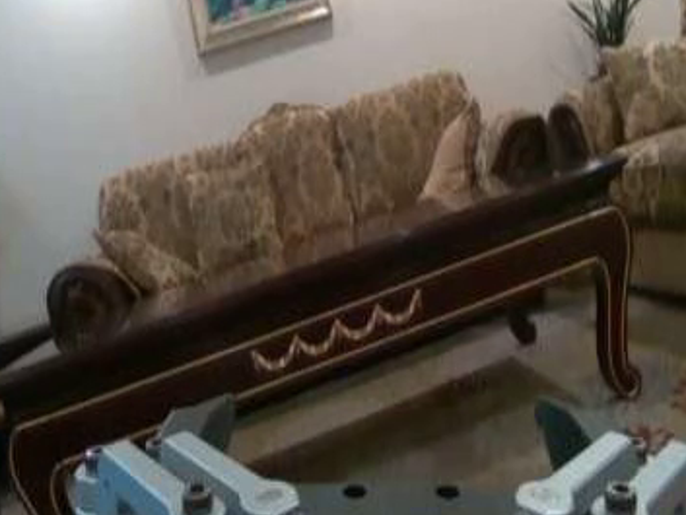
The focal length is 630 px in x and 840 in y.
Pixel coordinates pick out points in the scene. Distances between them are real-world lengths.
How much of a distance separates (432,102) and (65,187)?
6.843 feet

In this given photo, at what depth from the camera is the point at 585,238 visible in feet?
5.694

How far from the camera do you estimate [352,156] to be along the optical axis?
3.404 m

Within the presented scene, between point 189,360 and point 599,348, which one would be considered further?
point 599,348

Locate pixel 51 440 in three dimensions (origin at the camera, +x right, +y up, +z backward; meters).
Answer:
(-0.725, -0.338, -1.591)

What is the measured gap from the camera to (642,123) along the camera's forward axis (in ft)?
7.932

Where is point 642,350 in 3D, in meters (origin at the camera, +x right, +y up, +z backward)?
(0.965, -0.224, -2.023)

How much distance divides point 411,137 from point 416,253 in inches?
71.57

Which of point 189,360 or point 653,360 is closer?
point 189,360

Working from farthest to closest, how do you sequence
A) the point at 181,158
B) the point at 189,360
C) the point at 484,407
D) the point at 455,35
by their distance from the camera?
1. the point at 455,35
2. the point at 181,158
3. the point at 484,407
4. the point at 189,360

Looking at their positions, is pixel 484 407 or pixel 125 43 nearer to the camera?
pixel 484 407

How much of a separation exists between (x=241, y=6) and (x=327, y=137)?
31.90 inches

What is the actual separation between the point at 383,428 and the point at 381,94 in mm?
1728

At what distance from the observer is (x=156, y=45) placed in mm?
3578

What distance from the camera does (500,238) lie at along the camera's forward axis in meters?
1.710

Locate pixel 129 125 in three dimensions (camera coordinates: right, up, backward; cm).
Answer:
(-121.9, 56.9, -357.0)

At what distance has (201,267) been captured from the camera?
3140 mm

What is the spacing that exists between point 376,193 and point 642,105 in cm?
139.3

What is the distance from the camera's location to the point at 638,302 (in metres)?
2.418

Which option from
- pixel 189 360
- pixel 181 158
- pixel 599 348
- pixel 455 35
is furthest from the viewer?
pixel 455 35

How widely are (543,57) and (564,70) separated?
5.77 inches

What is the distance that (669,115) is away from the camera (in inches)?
93.83

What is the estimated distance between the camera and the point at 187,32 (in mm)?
3596
